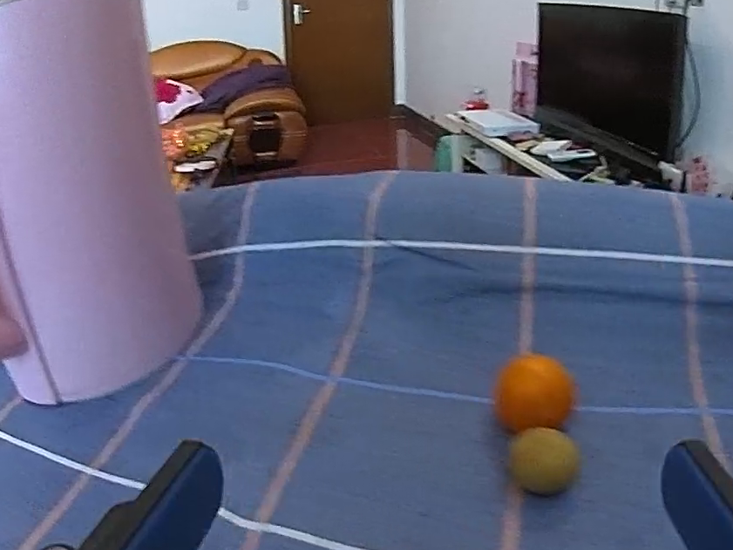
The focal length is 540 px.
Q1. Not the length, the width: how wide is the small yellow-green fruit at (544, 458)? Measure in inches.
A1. 1.0

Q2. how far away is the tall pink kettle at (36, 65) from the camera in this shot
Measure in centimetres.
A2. 16.4

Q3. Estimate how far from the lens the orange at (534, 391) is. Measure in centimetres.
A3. 21.4

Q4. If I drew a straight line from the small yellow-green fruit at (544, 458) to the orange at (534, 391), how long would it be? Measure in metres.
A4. 0.032

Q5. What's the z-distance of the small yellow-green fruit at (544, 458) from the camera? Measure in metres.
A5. 0.189

